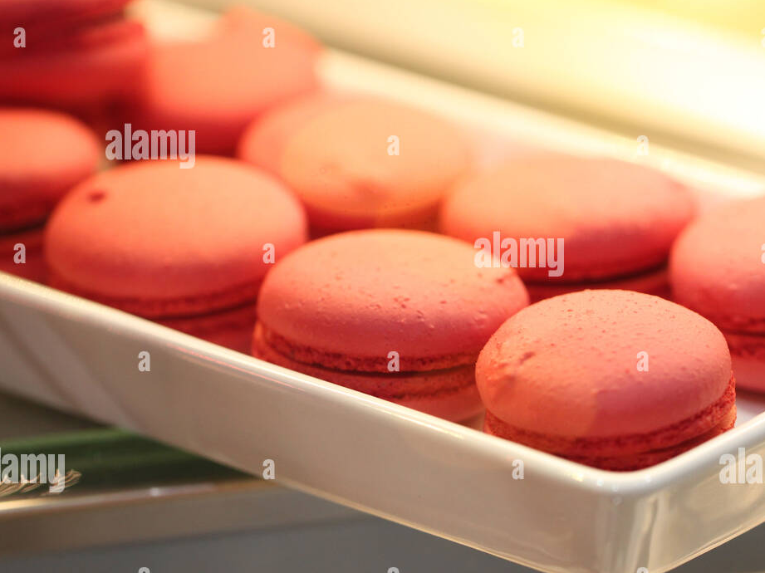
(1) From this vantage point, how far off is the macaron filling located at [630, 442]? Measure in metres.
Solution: From where the picture was taken, the macaron filling located at [630, 442] is about 0.269 metres away.
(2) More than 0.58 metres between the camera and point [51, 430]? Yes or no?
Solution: no
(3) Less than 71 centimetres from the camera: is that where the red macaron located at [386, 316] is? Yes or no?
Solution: yes
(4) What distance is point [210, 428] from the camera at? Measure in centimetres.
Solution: Point [210, 428] is at a depth of 29.6 centimetres.
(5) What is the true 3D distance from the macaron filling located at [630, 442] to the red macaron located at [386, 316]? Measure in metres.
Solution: A string stretched from the macaron filling located at [630, 442] to the red macaron located at [386, 316] would measure 0.050 metres.
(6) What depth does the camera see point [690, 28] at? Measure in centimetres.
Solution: The range from the camera to point [690, 28] is 41.0 centimetres.
